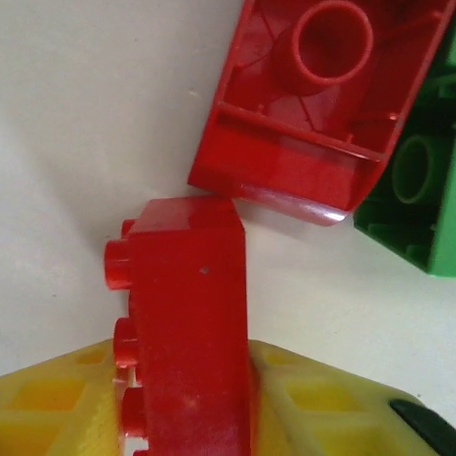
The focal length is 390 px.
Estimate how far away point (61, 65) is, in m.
0.09
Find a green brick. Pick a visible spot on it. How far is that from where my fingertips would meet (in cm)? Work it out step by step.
Where the fingertips would meet: at (186, 358), depth ≈ 9.4 cm
Green brick: at (446, 195), depth ≈ 5.9 cm
Forward = object depth - fingertip depth = 5.9 - 9.4 = -3.5 cm
Right of the fingertips ≈ 3.9 cm
Down from the fingertips ≈ -3.7 cm
Distance = sqrt(forward^2 + right^2 + down^2) = sqrt((-3.5)^2 + 3.9^2 + (-3.7)^2) = 6.4 cm
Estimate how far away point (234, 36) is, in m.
0.06
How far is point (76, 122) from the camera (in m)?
0.09
